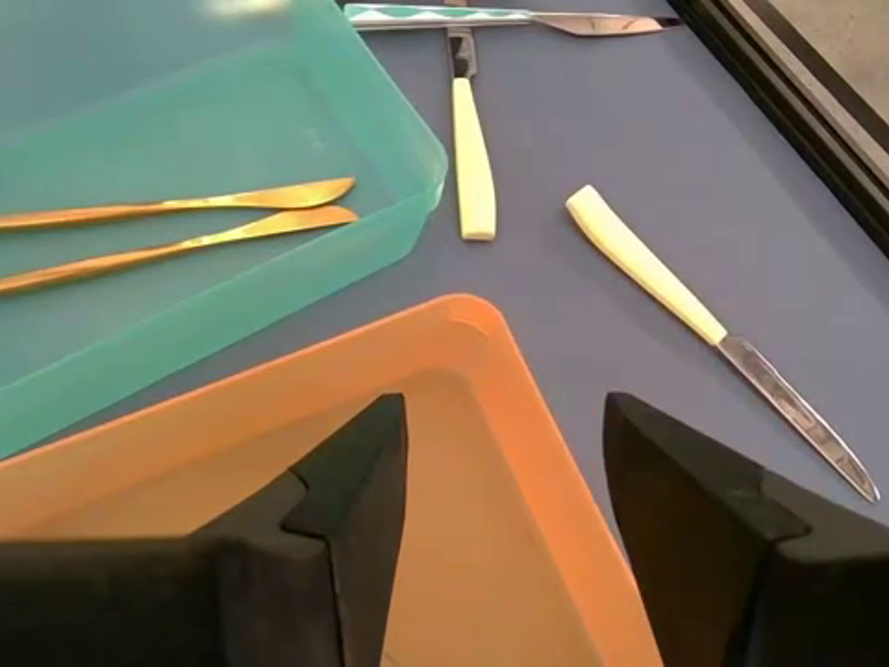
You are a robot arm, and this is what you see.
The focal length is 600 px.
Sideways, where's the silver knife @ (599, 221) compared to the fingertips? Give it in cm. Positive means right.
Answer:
7.2
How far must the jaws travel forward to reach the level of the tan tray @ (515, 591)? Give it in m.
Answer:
0.109
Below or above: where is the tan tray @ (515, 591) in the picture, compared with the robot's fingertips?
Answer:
Below
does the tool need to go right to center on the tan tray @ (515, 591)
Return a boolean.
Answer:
True
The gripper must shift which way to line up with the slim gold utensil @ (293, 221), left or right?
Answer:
left
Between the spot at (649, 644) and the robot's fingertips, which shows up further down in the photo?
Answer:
The spot at (649, 644)
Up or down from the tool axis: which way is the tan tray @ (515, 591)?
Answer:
down
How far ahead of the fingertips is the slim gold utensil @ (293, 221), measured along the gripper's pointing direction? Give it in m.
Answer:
0.220
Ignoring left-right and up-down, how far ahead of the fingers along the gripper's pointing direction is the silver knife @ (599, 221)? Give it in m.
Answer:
0.232
